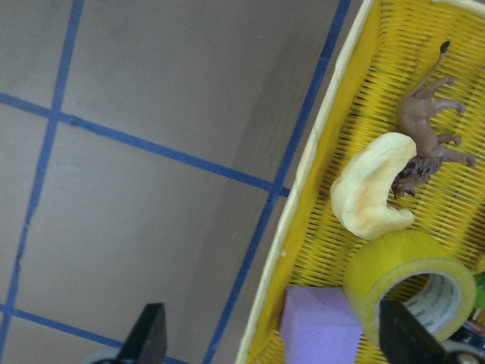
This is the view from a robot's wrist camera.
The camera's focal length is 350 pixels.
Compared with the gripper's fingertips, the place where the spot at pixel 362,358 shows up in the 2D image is lower.
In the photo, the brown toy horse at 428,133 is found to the right of the gripper.
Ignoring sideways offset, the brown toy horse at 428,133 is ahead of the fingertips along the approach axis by 165 mm.
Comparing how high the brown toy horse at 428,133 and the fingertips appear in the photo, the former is higher.
